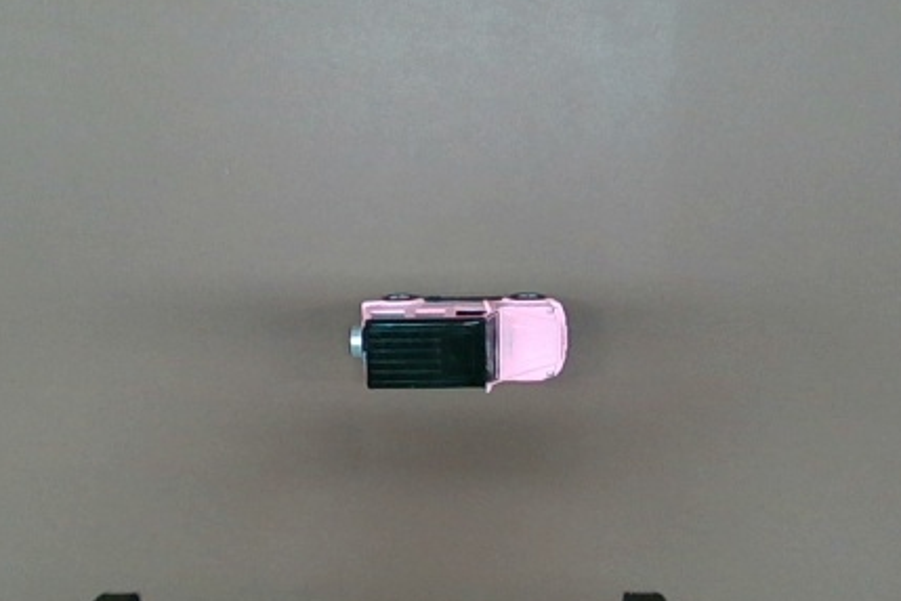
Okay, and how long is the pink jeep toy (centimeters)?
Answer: Around 12.6 cm
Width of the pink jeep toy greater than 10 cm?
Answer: No
